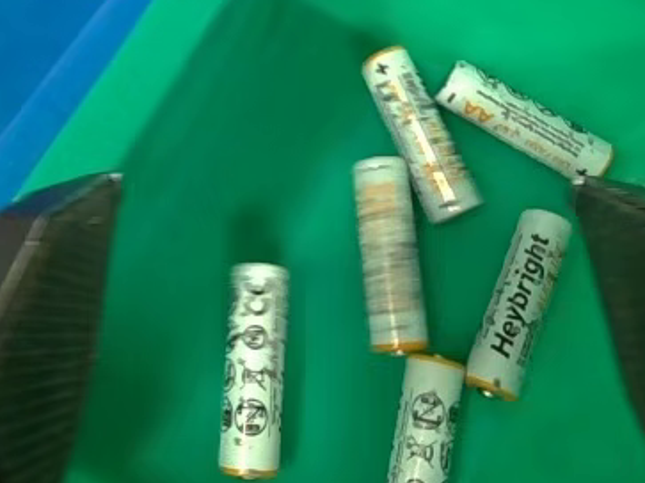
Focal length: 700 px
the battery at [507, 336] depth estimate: 0.173 m
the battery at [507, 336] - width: 0.013 m
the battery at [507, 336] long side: 0.049 m
